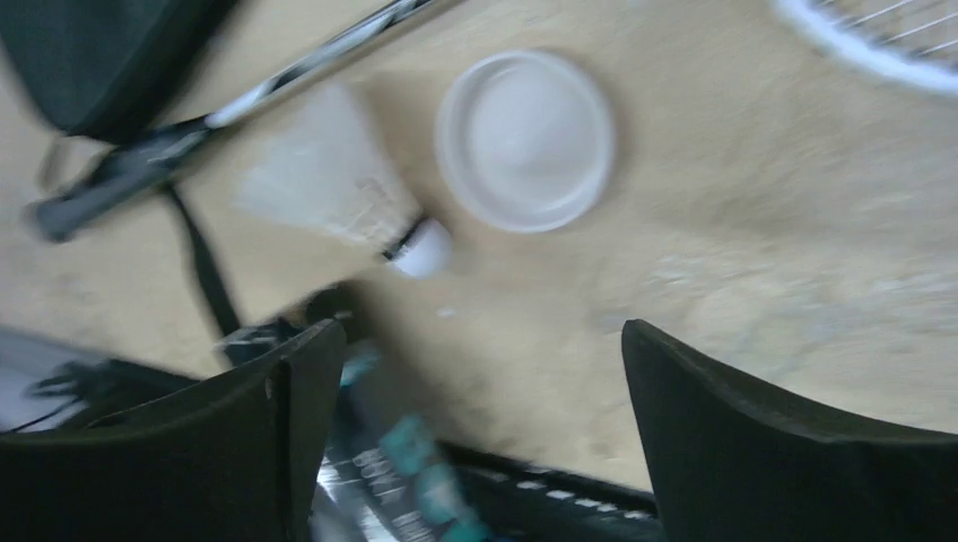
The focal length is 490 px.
Which way, right or left in the camera view, would the white shuttlecock seen at (324,186) need to slide to close the horizontal gap with the round white lid seen at (523,124)?
A: left
B: right
-> B
To grab the white shuttlecock seen at (324,186) from the side while staying clear of the round white lid seen at (523,124), approach from its right or left side, camera's view?
A: left
B: right
-> A
